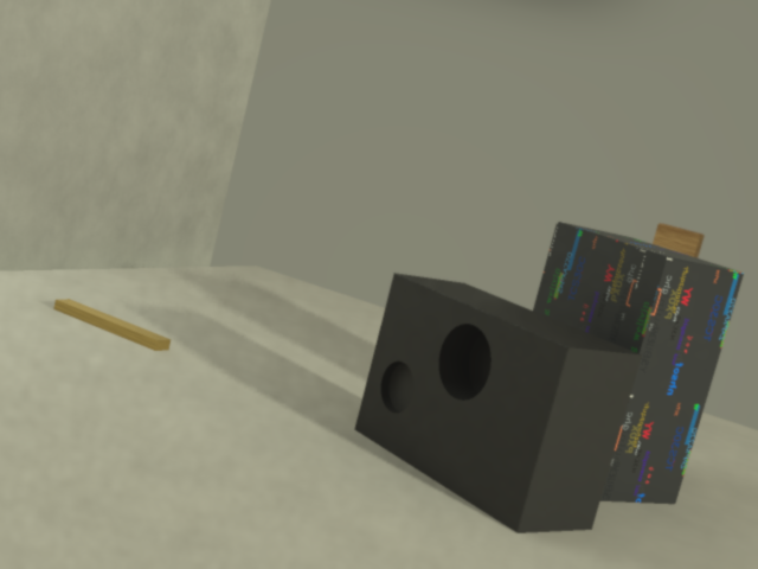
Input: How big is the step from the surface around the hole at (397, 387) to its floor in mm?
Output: 7 mm
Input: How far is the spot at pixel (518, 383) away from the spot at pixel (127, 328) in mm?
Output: 316 mm
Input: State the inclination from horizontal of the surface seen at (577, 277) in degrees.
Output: 90 deg
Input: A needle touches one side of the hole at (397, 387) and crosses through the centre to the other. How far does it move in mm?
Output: 31 mm
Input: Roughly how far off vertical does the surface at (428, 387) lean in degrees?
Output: 0 deg
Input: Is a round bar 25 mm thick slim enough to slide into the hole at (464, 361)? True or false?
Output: true
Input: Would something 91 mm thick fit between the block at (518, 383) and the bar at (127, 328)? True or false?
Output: true
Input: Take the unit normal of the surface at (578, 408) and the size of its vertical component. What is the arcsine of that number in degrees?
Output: 0 deg
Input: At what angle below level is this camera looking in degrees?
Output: 8 deg
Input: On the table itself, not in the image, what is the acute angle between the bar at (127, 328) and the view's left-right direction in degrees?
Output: 30 deg
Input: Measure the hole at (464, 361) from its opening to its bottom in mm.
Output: 24 mm
